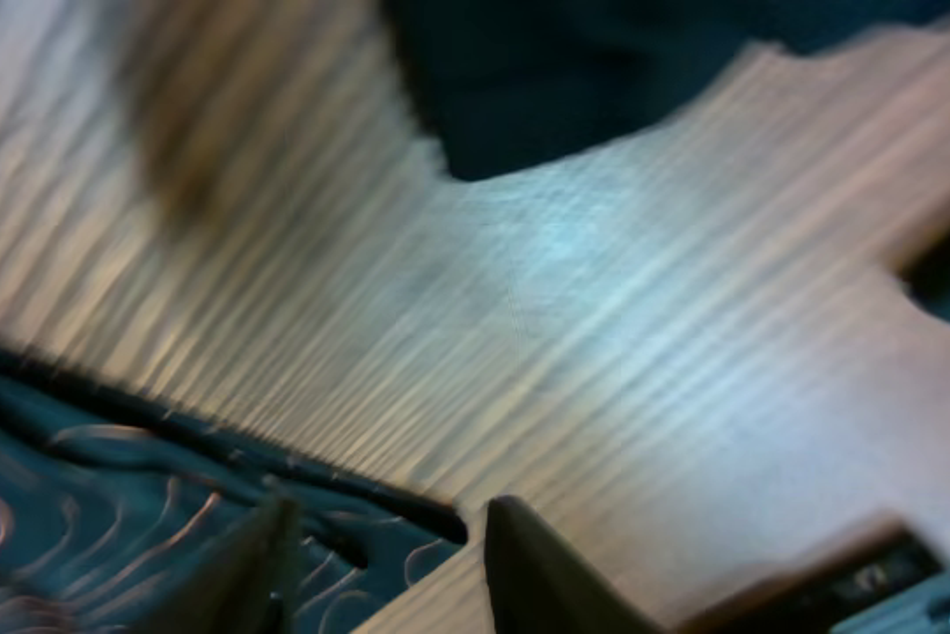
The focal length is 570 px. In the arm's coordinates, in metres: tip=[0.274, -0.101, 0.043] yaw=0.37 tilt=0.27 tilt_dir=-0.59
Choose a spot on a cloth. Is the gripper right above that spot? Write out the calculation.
Cloth: at (178, 522)
Spot straight below the gripper: (357, 334)
Error right in the image ~ -0.053 m
Error up in the image ~ -0.058 m
Image right, in the arm's axes = (cos(yaw), sin(yaw)) = (cos(0.37), sin(0.37)) = (0.932, 0.362)
Image up, in the arm's axes = (-sin(yaw), cos(yaw)) = (-0.362, 0.932)
Move = error right * image right + error up * image up = -0.053 * (0.932, 0.362) + (-0.058) * (-0.362, 0.932) = (-0.028, -0.073) m
New position = tip + move = (0.274, -0.101) + (-0.028, -0.073) = (0.246, -0.174) m
Length of the move = sqrt((-0.028)**2 + (-0.073)**2) = 0.078 m
Lined up (within 0.02 m)? 0.078 >= 0.02, so no
